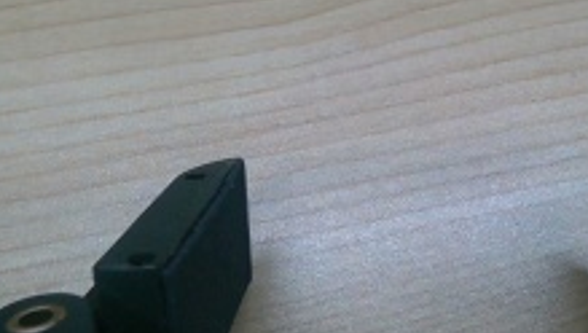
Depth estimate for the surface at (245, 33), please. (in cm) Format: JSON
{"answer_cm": 14.1}
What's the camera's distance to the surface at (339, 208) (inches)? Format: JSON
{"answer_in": 4.6}
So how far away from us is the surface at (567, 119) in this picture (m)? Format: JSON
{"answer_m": 0.121}
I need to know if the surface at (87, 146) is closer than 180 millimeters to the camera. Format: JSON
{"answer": true}
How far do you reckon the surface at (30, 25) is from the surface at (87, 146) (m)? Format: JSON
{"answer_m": 0.040}
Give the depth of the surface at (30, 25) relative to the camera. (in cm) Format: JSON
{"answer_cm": 14.8}
